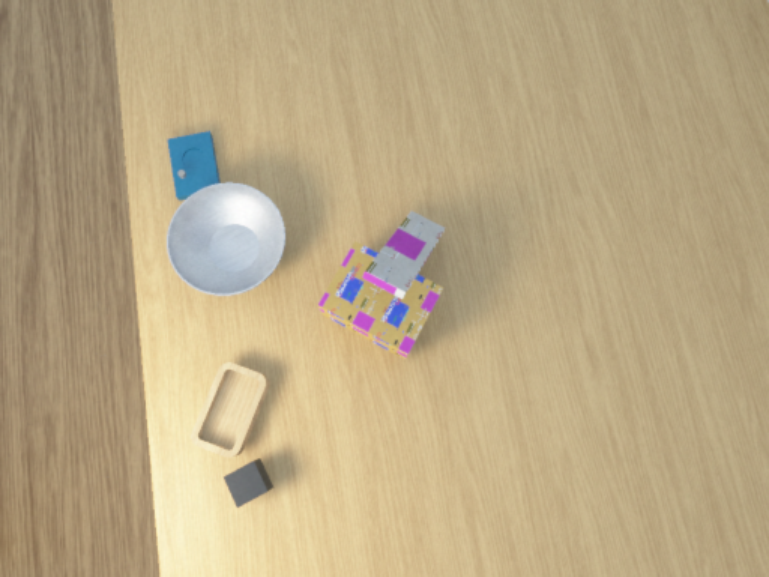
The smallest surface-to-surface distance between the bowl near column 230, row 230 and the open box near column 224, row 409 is 3 inches.
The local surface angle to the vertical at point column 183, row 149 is 83°.
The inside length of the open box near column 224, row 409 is 3 inches.
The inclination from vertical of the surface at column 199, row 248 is 59°.
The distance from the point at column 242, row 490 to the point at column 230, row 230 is 12 inches.
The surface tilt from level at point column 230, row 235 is 0°.
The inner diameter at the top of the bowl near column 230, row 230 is 5 inches.
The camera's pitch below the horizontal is 77°.
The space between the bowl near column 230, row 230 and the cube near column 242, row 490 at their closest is 7 inches.
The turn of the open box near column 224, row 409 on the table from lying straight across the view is 70°.
